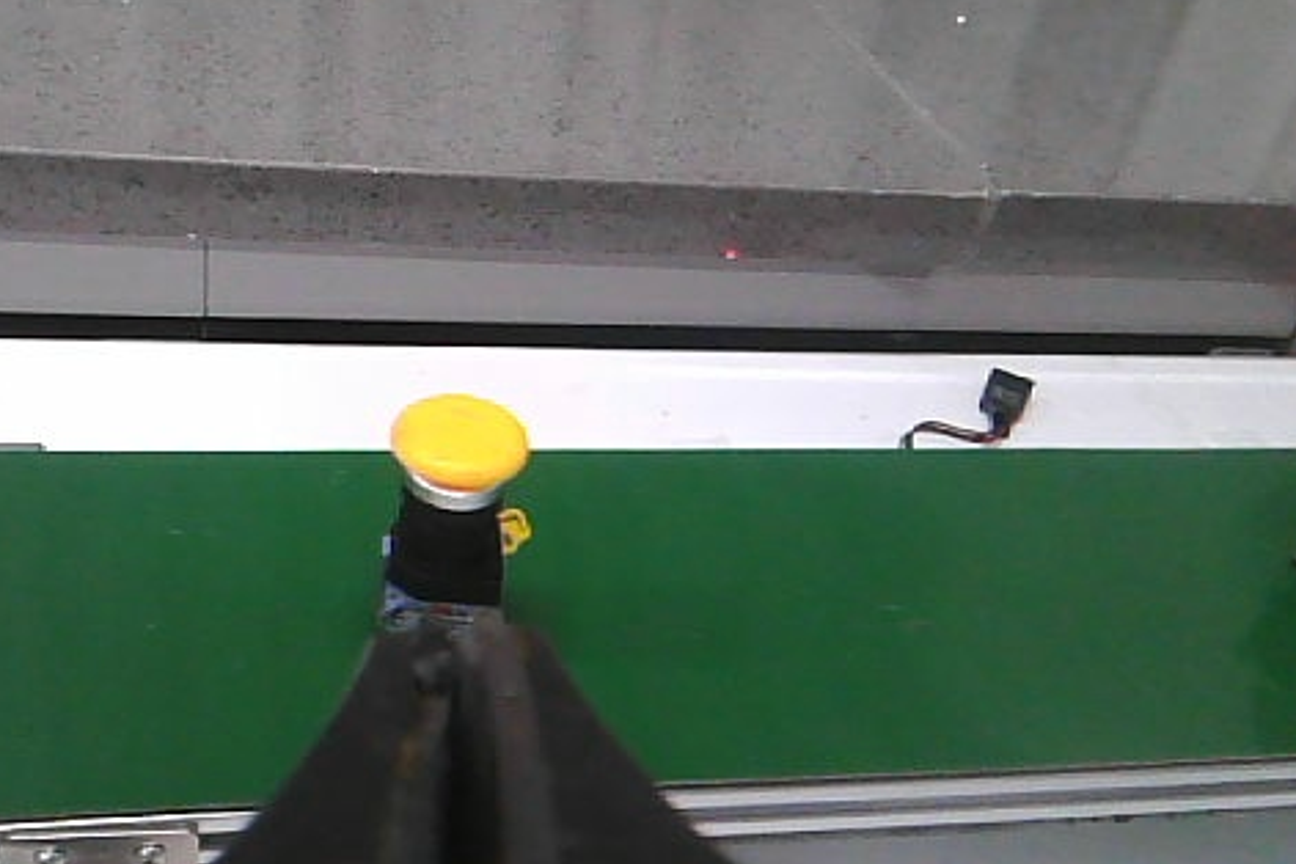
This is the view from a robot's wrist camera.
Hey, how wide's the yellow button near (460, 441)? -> Around 1.4 in
